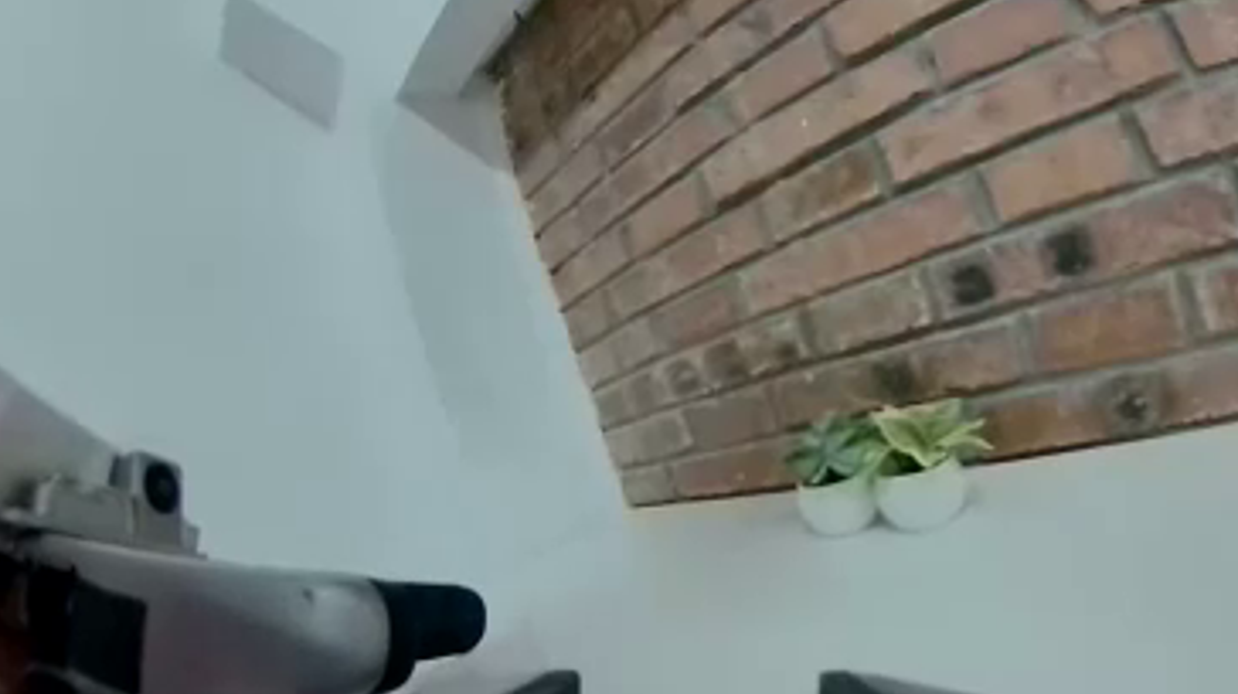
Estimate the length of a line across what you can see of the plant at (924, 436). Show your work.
Real size ≈ 6.5 cm
Opposite edges: (878, 443), (979, 429)
Size in the image = √((979 - 878)² + (443 - 429)²) = 102 px
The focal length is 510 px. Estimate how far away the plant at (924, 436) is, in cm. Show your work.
Depth = focal length · real size / size in the image = 510 · 6.5 / 102 = 32.5 cm
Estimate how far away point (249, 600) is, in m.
0.07
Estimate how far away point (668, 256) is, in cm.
55.4
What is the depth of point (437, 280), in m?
0.60
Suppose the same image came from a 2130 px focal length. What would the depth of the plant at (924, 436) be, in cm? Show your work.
Depth = focal length · real size / size in the image = 2130 · 6.5 / 102 = 135.7 cm
